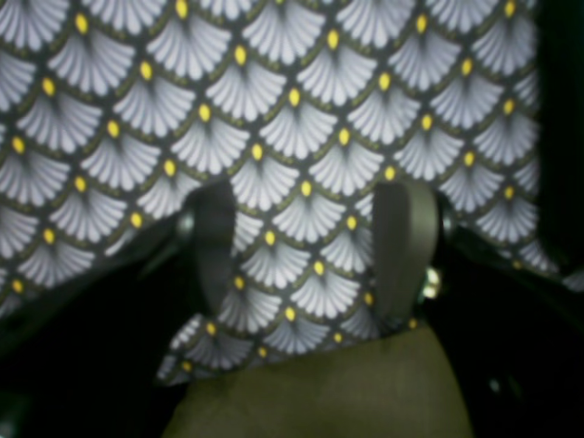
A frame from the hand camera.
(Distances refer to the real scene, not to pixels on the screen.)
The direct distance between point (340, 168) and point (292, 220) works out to 32 mm.
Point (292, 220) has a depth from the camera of 153 mm.
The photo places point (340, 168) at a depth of 148 mm.
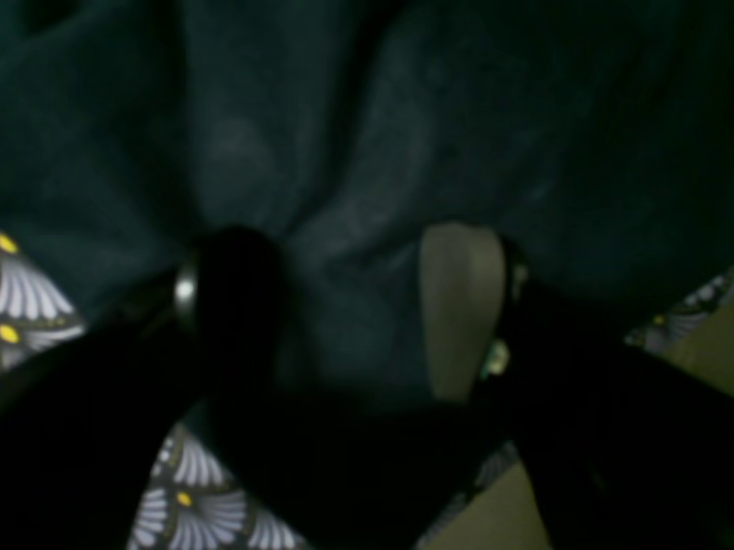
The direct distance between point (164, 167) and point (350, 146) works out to 48 mm.
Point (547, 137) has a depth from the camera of 117 mm.
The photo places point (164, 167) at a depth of 103 mm.
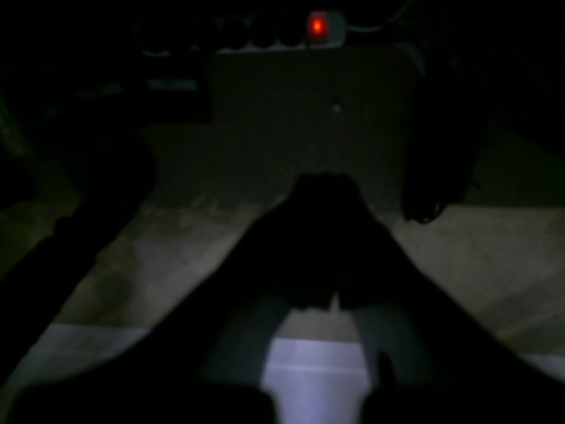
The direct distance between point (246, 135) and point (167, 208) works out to 289 mm.
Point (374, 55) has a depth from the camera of 535 mm.
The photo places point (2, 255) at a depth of 998 mm.
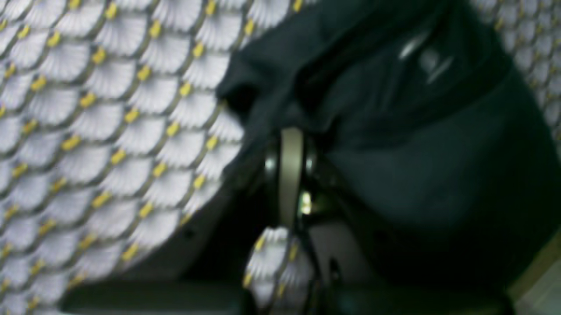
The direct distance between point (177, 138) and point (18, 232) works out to 113 mm.
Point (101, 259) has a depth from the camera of 152 mm.
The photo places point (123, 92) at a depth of 152 mm.
